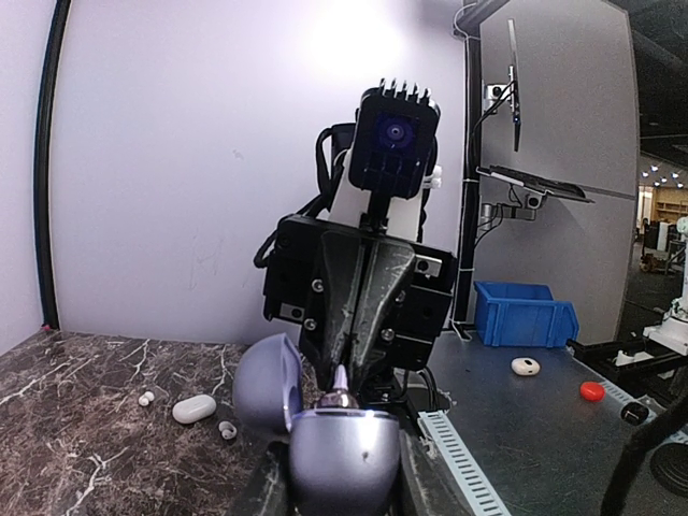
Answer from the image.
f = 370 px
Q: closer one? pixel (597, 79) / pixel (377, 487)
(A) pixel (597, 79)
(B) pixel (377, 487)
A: B
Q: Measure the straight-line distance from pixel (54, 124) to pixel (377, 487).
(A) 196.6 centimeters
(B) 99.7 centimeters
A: B
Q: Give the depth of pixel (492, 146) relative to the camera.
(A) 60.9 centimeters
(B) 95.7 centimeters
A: B
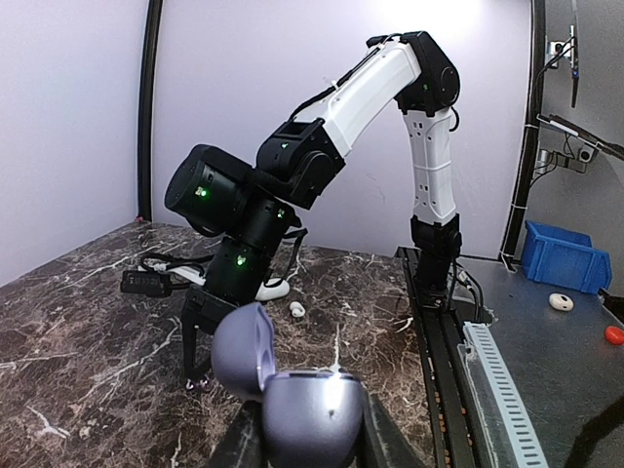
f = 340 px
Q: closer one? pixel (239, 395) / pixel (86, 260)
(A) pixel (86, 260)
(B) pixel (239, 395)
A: B
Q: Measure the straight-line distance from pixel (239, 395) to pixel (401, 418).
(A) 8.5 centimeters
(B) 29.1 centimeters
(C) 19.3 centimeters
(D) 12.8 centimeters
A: B
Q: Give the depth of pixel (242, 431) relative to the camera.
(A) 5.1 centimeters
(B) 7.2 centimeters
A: B
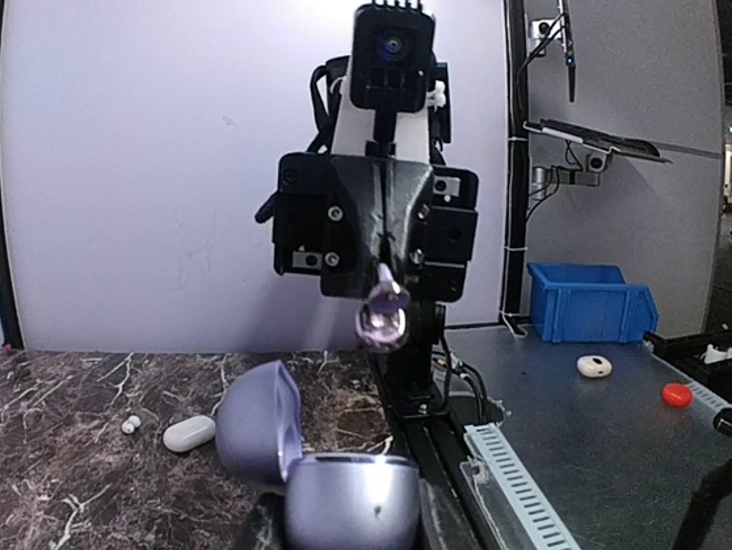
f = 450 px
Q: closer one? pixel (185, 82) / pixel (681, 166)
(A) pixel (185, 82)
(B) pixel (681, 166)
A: A
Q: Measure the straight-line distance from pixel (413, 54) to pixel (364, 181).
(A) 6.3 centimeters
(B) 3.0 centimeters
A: A
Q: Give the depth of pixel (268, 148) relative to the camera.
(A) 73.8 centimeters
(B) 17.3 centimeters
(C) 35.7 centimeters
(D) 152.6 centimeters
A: A
